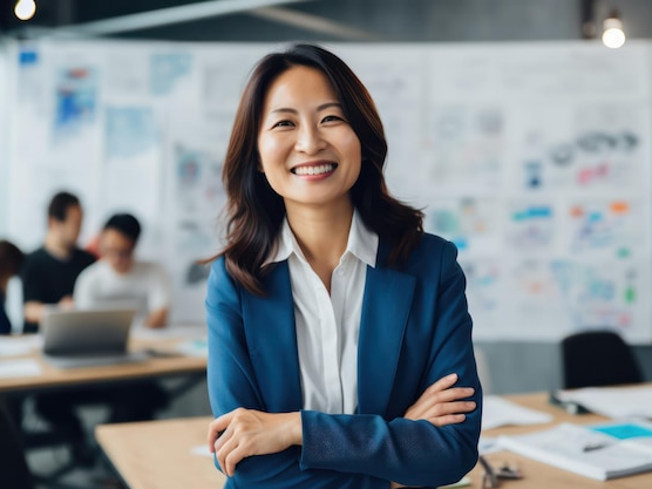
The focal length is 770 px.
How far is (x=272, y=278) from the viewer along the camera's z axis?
157 cm

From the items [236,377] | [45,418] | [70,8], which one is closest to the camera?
[236,377]

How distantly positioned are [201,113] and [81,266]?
4.10ft

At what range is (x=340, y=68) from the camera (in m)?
1.50

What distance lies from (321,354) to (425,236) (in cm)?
33

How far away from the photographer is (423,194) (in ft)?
16.2

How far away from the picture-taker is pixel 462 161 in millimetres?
4954

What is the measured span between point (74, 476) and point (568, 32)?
13.7ft

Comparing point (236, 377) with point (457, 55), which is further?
point (457, 55)

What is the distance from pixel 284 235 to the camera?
5.31ft

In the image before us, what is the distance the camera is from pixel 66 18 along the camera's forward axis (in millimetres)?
5693

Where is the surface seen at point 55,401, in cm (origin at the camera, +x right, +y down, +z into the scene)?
(-136, 79, 387)

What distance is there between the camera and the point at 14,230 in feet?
16.6

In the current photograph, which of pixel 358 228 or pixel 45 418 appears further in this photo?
pixel 45 418

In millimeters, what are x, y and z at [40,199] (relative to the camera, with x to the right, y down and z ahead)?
(-1885, -294, 5072)

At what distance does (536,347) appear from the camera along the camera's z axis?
17.0 feet

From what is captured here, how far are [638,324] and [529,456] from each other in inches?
126

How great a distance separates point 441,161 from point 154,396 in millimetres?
2305

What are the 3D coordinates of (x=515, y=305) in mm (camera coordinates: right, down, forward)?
(1204, 388, 4927)

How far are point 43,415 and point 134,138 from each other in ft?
6.47

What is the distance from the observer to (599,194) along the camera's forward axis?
4.86m

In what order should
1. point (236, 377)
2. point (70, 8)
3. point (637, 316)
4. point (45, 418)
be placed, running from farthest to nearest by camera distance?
point (70, 8) → point (637, 316) → point (45, 418) → point (236, 377)

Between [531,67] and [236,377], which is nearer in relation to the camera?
[236,377]
